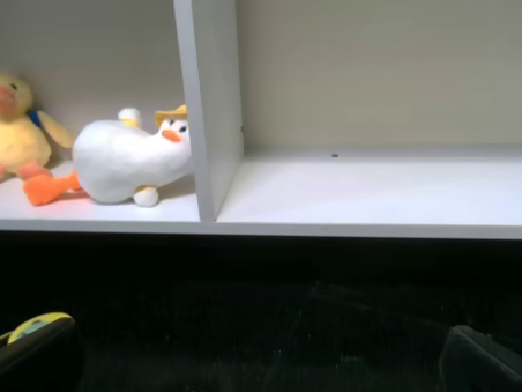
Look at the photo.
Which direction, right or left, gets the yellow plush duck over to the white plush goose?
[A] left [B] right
B

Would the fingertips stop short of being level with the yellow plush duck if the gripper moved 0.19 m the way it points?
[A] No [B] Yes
B

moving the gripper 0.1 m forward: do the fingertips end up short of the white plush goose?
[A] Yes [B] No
A

